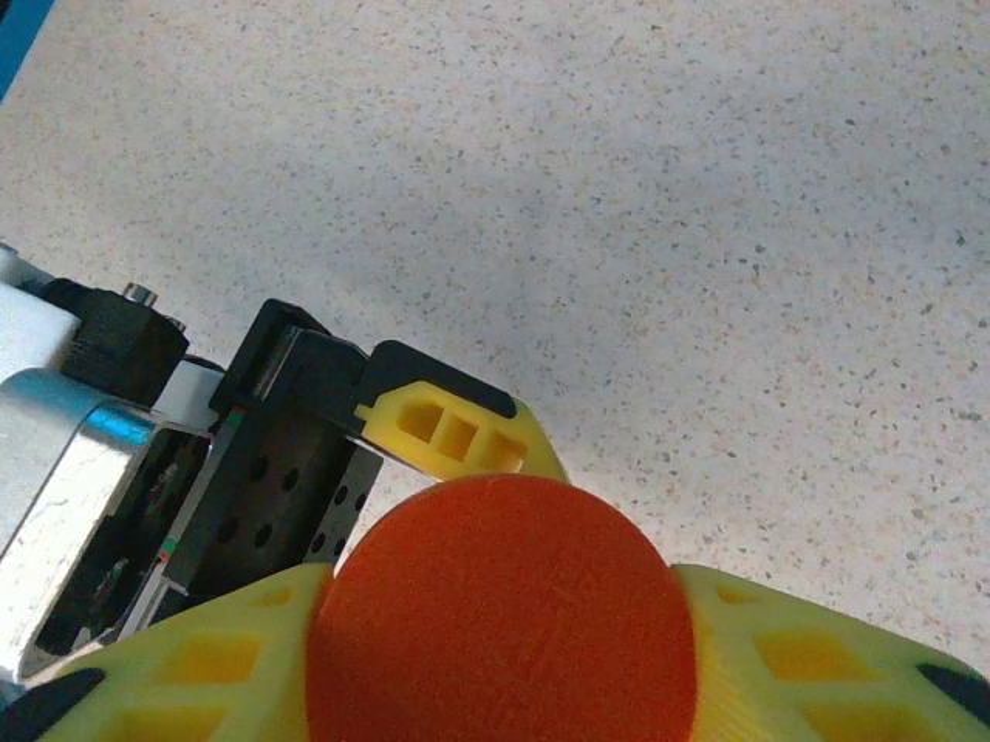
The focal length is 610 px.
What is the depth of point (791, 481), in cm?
26.1
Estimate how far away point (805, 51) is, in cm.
28.7
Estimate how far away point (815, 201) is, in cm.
27.4
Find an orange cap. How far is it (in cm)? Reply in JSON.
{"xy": [506, 611], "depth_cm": 7.6}
